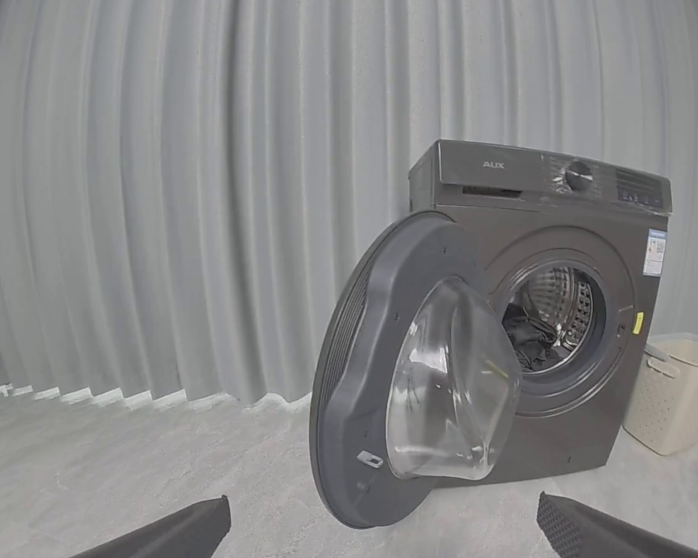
- the spot at pixel (442, 169) z-depth (centimetres): 58.3
- the spot at pixel (181, 61) z-depth (centimetres): 101.5
- the spot at pixel (424, 293) z-depth (centimetres): 35.6
- the spot at pixel (460, 552) z-depth (centimetres): 53.2
- the spot at pixel (391, 415) z-depth (centimetres): 32.3
- the spot at pixel (251, 355) z-depth (centimetres): 120.4
- viewer distance to the spot at pixel (393, 149) (centimetres): 105.4
- spatial distance the spot at pixel (393, 149) to the spot at pixel (181, 61) (centimetres): 82.0
